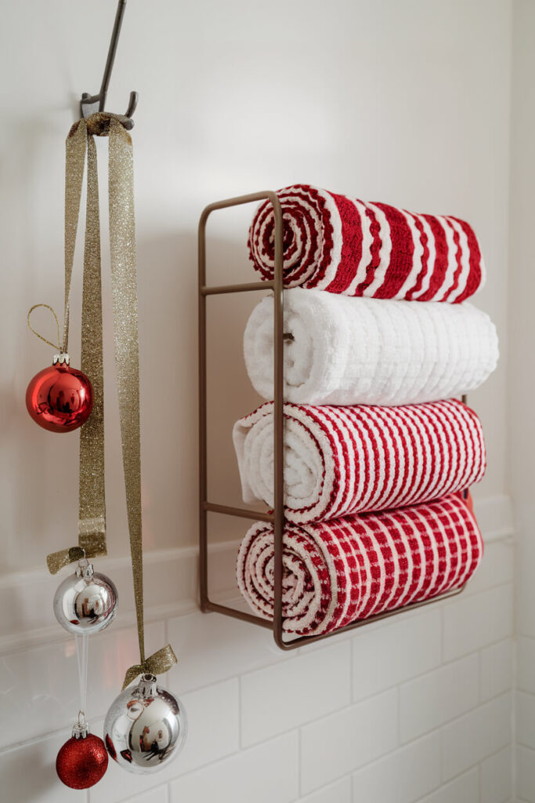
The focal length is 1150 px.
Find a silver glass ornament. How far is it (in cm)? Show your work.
Pixel: (145, 727)
Edges: (135, 772), (155, 676)
Span in pixels = sqrt((155 - 135)^2 + (772 - 676)^2) = 98 px
Actual span ≈ 8.4 cm
Depth = focal length * actual span / span in pixels = 1150 * 8.4 / 98 = 98.6 cm
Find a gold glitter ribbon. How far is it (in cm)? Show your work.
Pixel: (124, 349)
Edges: (95, 116), (128, 682)
Span in pixels = sqrt((128 - 95)^2 + (682 - 116)^2) = 567 px
Actual span ≈ 50.5 cm
Depth = focal length * actual span / span in pixels = 1150 * 50.5 / 567 = 102.4 cm
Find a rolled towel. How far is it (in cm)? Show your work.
Pixel: (371, 350)
Edges: (244, 347), (497, 353)
Span in pixels = sqrt((497 - 244)^2 + (353 - 347)^2) = 253 px
Actual span ≈ 24.9 cm
Depth = focal length * actual span / span in pixels = 1150 * 24.9 / 253 = 113.2 cm
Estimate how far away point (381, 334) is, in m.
1.132
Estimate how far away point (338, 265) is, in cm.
108.6
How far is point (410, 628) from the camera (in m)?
1.489
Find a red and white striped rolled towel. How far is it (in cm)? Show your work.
Pixel: (360, 456)
Edges: (240, 465), (482, 448)
Span in pixels = sqrt((482 - 240)^2 + (465 - 448)^2) = 243 px
Actual span ≈ 23.8 cm
Depth = focal length * actual span / span in pixels = 1150 * 23.8 / 243 = 112.6 cm
